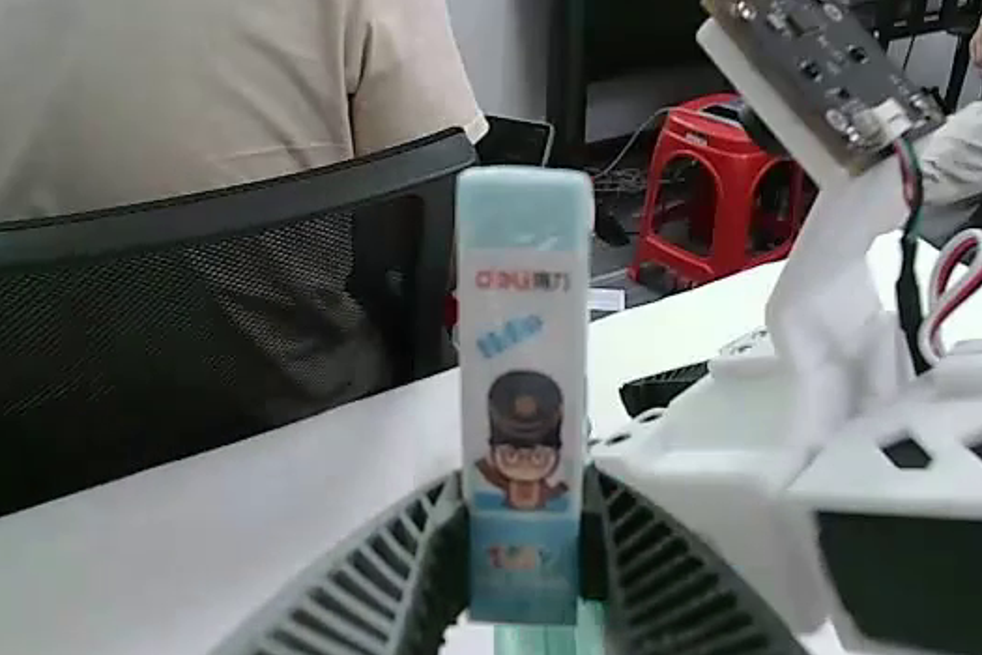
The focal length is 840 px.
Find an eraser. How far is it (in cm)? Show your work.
Location: (526, 363)
Opposite edges: (513, 624), (527, 170)
Span in the image = √((527 − 513)² + (624 − 170)²) = 454 px
Physical span ≈ 6.7 cm
Depth = focal length × physical span / span in the image = 840 × 6.7 / 454 = 12.4 cm
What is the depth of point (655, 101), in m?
2.52
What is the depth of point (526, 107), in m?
2.50
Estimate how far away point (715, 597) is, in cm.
10.0
